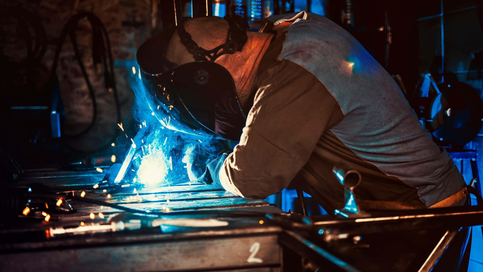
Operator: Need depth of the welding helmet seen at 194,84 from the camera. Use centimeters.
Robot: Approximately 136.7cm.
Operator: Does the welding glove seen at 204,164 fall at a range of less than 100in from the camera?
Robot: Yes.
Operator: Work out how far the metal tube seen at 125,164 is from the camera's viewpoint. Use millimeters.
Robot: The camera is 1572mm from the metal tube seen at 125,164.
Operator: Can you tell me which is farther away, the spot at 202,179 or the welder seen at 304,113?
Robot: It's the spot at 202,179.
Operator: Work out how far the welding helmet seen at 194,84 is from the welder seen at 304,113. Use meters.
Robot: Looks like 0.354m.
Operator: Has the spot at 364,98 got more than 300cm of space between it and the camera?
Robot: No.
